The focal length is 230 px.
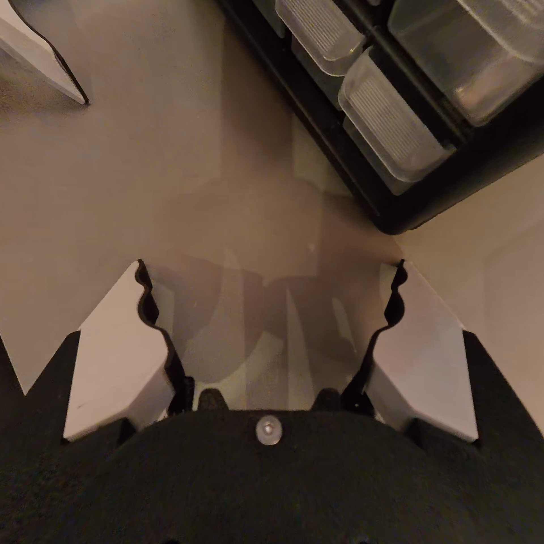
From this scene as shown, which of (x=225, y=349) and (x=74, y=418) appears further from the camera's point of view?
(x=225, y=349)

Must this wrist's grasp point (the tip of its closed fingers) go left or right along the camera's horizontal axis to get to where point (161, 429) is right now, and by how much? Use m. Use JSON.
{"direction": "left", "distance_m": 0.024}

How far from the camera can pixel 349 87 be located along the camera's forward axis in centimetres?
9.8

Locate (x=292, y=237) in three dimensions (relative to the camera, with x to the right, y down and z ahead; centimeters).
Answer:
(1.3, -2.2, 14.5)

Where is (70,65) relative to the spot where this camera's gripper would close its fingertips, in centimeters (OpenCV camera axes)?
(-14.6, -13.5, 1.2)

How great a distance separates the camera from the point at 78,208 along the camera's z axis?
14.8cm

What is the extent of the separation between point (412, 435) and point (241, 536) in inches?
1.76

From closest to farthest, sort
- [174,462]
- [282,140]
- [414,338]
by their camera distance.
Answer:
[174,462]
[414,338]
[282,140]

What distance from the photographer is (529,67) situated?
0.177ft

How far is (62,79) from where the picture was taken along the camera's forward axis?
0.471 ft

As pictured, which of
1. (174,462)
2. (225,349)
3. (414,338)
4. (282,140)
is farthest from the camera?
(282,140)

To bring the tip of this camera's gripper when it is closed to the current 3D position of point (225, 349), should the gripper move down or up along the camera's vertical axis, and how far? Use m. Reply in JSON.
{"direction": "down", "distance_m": 0.060}

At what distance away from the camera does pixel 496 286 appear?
13.8 cm

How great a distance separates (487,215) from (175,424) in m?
0.197

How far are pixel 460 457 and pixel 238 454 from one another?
0.156 feet

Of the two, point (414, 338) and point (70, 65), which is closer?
point (414, 338)

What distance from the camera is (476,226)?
5.69 inches

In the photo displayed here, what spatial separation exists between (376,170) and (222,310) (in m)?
0.117

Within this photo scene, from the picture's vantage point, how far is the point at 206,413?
2.04 inches

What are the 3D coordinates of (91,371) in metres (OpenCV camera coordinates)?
(-0.051, 0.028, 0.064)

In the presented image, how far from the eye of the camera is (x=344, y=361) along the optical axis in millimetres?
133

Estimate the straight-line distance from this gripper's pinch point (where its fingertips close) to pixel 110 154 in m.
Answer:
0.127

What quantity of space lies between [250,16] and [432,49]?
13.3cm

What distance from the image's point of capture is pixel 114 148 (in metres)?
0.155

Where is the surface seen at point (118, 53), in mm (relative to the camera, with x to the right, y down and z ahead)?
(-112, -159, 166)

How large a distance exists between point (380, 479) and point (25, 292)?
0.198 m

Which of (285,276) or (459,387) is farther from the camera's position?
(285,276)
